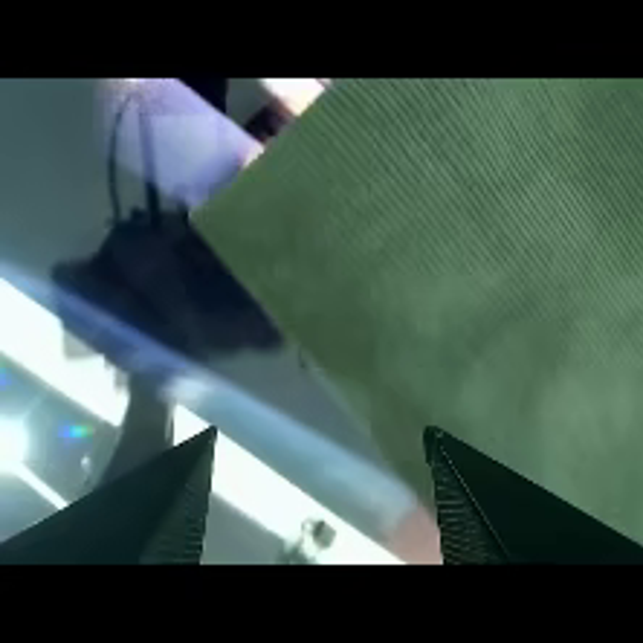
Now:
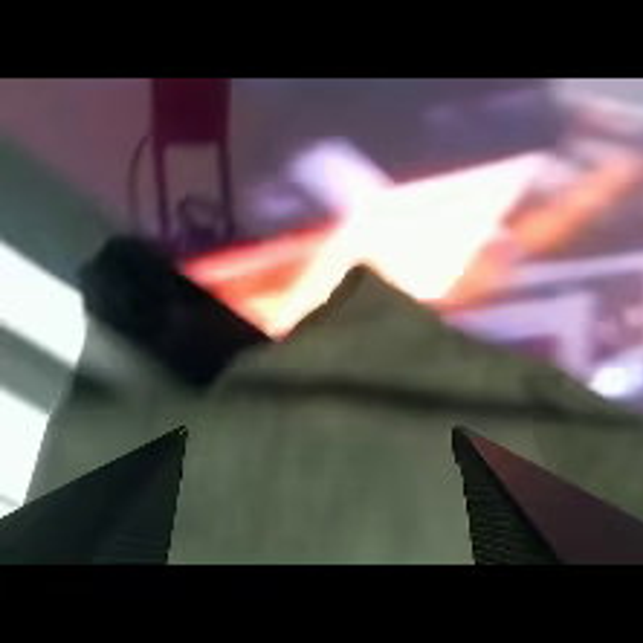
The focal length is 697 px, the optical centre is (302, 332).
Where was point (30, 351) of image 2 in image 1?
out of view
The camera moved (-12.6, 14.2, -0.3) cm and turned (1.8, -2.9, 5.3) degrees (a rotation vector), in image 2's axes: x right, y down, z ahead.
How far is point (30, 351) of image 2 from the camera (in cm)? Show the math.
Same point in image 1: out of view, so can't triangulate
Estimated depth ≈ 21.7 cm
